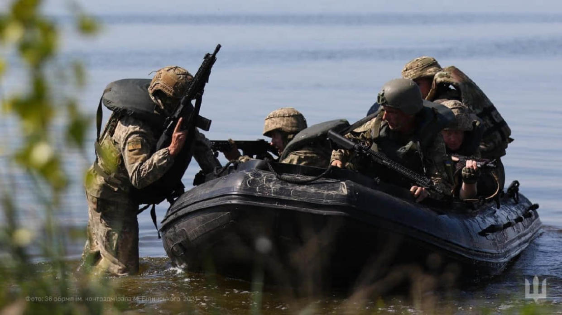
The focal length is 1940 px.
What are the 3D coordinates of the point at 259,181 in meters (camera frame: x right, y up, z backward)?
(-0.14, -0.16, -13.14)

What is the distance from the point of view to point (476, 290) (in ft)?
50.9

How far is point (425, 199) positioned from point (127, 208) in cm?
226

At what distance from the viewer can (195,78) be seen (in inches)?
542

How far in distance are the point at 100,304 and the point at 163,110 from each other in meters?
7.10

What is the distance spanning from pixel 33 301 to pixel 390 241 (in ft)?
23.8

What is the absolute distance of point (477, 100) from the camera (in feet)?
60.7

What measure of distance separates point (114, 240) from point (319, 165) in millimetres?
1643

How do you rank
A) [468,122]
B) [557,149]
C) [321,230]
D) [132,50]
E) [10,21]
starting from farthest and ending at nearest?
[132,50] → [557,149] → [468,122] → [321,230] → [10,21]

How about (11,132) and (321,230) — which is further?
(321,230)

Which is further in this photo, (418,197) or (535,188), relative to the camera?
(535,188)

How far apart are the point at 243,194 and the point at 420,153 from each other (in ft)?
6.07

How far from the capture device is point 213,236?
531 inches

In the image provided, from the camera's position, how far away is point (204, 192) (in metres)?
13.8

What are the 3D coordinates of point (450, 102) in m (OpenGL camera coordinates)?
(1.49, 0.48, -17.03)

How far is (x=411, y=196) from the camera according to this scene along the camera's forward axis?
551 inches

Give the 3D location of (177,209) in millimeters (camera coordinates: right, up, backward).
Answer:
(-771, -386, -14422)

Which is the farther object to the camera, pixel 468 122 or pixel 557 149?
pixel 557 149

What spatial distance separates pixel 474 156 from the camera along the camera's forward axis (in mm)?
17016

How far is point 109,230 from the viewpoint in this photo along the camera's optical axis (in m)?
14.5

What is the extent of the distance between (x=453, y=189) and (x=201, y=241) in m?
3.23

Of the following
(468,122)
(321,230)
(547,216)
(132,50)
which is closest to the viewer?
(321,230)

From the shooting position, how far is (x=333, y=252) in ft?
43.1
